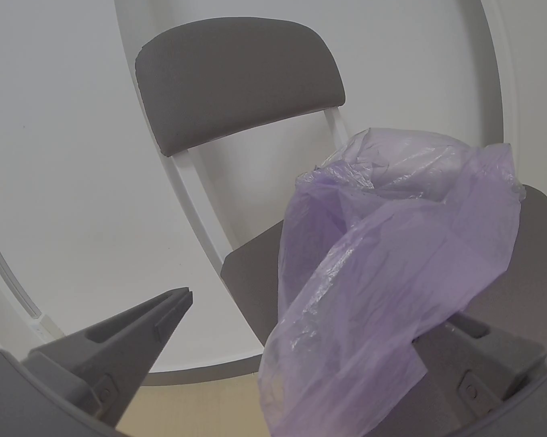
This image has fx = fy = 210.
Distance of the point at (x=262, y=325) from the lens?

around 0.209 meters

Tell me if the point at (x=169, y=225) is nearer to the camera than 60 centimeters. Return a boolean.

true

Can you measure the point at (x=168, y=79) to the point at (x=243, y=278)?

around 0.290 meters

